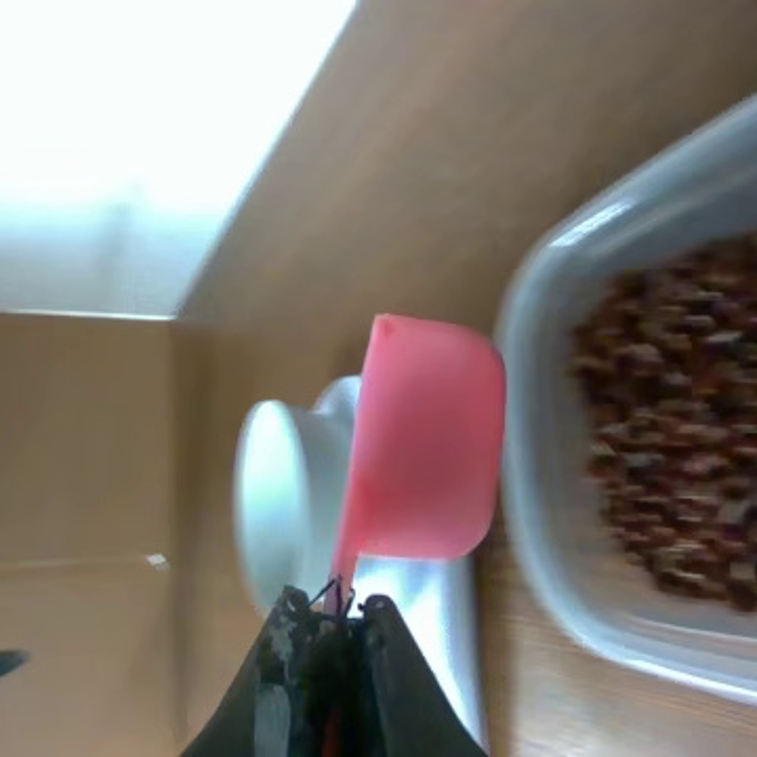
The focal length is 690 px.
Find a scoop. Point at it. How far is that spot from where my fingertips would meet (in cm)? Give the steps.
Where the fingertips would meet: pixel (348, 628), depth ~ 9.5 cm
Scoop: pixel (427, 440), depth ~ 11.2 cm
Forward = object depth - fingertip depth = 11.2 - 9.5 = 1.7 cm
Right of the fingertips ~ 1.3 cm
Down from the fingertips ~ -2.5 cm
Straight-line distance = sqrt(forward**2 + right**2 + down**2) = sqrt(1.7**2 + 1.3**2 + (-2.5)**2) = 3.3 cm
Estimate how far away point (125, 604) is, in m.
1.092
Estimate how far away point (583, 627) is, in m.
0.174
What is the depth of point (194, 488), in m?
0.994
